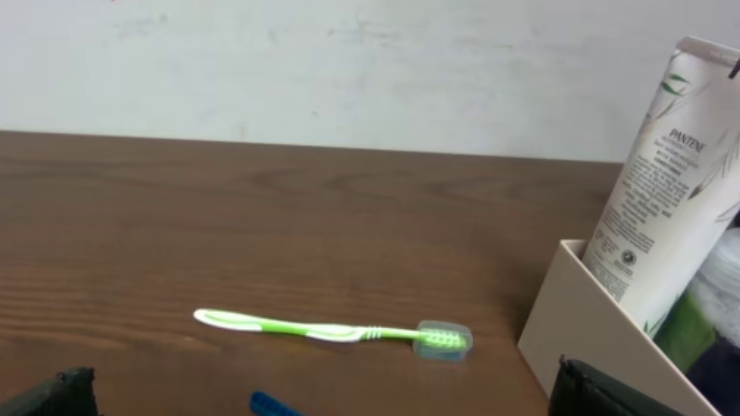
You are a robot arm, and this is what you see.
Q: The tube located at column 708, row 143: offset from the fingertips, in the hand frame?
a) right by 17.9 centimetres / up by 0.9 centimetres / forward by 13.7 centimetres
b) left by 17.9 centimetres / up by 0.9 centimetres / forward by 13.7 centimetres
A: a)
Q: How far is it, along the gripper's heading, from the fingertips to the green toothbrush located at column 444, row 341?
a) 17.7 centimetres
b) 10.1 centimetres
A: a)
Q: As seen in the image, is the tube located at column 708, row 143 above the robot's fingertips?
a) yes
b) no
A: a)
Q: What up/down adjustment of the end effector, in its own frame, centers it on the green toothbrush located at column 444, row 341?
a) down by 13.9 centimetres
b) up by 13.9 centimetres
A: a)
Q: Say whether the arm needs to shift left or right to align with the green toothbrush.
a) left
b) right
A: b)
